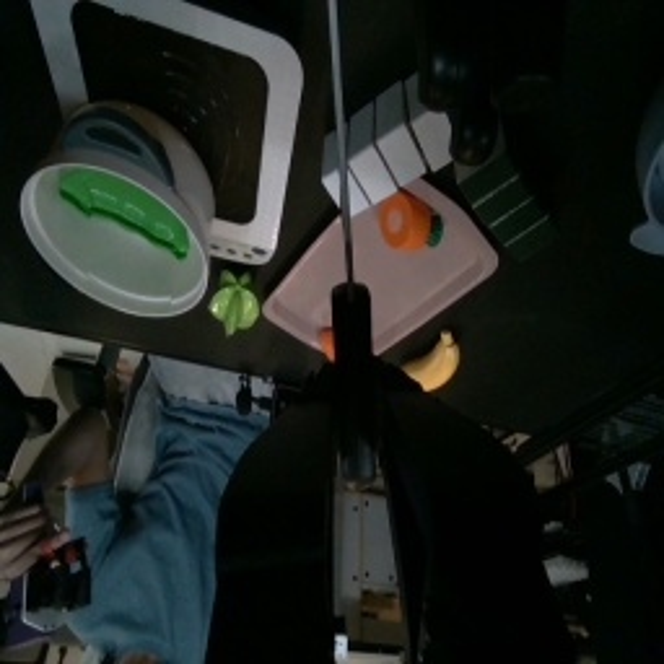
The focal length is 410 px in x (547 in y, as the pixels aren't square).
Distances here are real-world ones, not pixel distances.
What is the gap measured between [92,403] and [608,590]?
104.3cm

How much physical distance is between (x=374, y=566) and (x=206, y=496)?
7.509ft

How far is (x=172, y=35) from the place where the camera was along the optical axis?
0.773ft

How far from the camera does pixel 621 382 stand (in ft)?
1.748

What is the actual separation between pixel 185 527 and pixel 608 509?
32.53 inches

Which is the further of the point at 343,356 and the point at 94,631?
the point at 94,631

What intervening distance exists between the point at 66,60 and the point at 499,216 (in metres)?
0.302

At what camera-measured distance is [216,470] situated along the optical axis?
87.2 cm

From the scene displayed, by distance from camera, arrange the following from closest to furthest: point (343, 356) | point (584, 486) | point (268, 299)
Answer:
point (343, 356)
point (268, 299)
point (584, 486)

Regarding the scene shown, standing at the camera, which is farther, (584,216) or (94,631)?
(94,631)

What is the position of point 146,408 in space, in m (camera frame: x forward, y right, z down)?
(0.988, -0.455, 0.142)

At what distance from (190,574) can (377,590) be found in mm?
2297

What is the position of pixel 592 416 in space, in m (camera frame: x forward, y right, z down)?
(0.577, 0.371, 0.092)

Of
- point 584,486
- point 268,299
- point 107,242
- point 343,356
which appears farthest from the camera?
point 584,486

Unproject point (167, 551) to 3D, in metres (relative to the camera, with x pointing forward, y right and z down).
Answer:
(0.826, -0.339, 0.337)

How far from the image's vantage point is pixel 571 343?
482mm

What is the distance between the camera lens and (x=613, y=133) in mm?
294

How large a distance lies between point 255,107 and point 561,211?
0.261 metres

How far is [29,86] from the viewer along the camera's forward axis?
0.979 feet

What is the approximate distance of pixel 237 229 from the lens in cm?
34.1

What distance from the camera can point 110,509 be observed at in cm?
85.2

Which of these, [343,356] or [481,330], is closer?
[343,356]

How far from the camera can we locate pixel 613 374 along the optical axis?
52.2 cm
